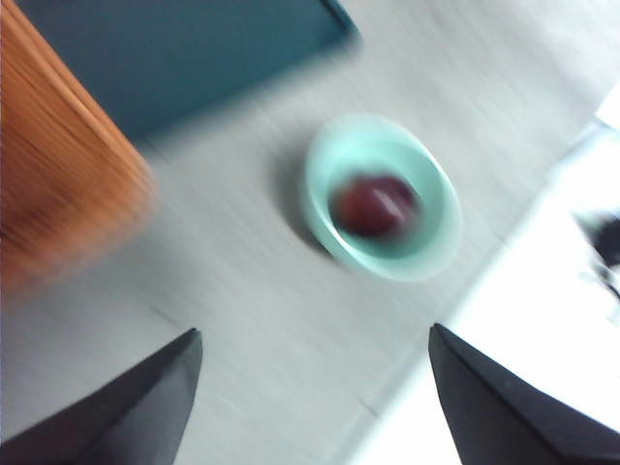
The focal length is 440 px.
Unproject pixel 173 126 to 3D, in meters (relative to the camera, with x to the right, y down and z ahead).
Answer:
(-0.107, -0.080, 0.329)

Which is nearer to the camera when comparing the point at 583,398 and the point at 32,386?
the point at 32,386

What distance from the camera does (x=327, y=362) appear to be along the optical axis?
32.0 centimetres

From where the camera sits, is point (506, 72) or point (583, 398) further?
point (506, 72)

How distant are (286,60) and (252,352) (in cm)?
25.6

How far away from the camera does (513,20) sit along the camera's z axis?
0.581 m

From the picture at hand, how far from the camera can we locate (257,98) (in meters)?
0.370

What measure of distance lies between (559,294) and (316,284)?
26.6 cm

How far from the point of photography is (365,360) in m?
0.333

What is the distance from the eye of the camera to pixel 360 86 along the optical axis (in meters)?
0.427

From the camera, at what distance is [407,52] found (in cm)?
47.3

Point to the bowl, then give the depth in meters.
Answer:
(426, 247), 0.345 meters

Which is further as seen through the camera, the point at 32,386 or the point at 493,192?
the point at 493,192

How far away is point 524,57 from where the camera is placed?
56.1 cm

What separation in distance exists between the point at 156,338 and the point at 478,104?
410mm

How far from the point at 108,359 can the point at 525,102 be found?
0.515 meters

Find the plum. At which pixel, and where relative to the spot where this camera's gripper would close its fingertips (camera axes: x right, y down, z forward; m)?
(376, 204), offset (0.042, -0.050, 0.194)

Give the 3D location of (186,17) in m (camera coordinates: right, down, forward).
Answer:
(-0.109, -0.179, 0.368)

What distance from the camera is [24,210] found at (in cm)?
26.3
